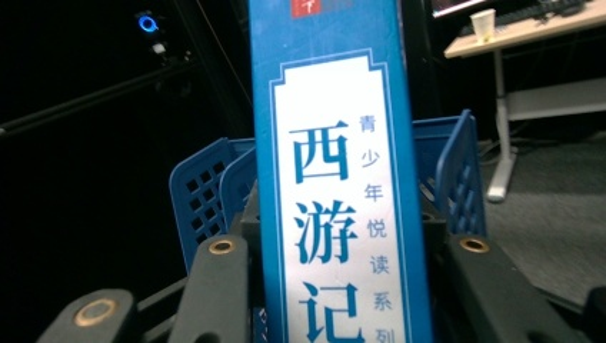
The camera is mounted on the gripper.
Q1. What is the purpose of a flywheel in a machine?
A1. A flywheel stores rotational energy and helps to keep a machine's speed steady.

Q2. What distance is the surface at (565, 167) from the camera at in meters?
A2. About 1.54 m.

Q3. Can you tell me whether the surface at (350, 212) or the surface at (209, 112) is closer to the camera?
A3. Going with the surface at (350, 212).

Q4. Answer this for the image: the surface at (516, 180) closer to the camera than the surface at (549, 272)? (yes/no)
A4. No.

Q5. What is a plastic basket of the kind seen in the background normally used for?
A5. It is normally used for holding, storing or carrying assorted items.

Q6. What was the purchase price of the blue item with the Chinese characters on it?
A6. The photo does not show a price, so it cannot be determined.

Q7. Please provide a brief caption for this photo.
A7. Blue Chinese book held before a robotic gripper

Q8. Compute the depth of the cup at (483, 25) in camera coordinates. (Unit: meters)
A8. Looks like 1.16 m.

